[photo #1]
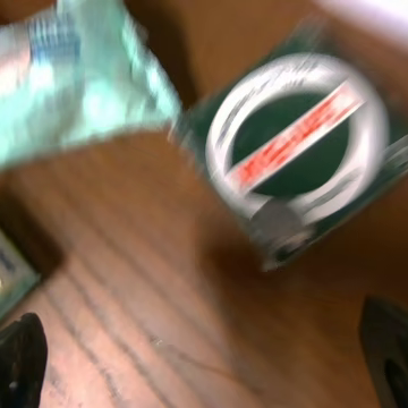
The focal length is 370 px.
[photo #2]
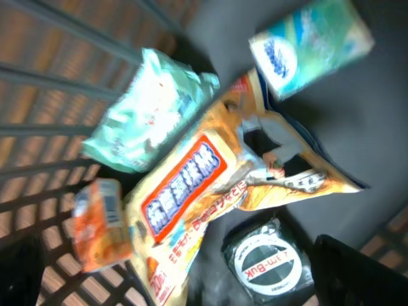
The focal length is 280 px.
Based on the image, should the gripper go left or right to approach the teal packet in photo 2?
right
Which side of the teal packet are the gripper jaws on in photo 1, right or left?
right
